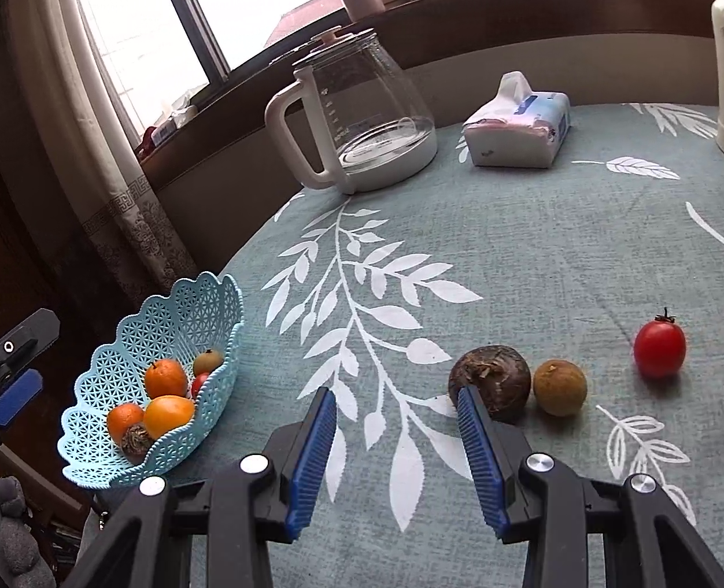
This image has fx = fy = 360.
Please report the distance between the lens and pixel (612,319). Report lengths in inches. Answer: It's roughly 6.5 inches from the lens.
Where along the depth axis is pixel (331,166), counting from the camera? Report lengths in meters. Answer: Close to 0.412 meters.
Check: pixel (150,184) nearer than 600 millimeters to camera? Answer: No.
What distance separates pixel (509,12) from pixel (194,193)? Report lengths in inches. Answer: I'd say 33.7 inches.
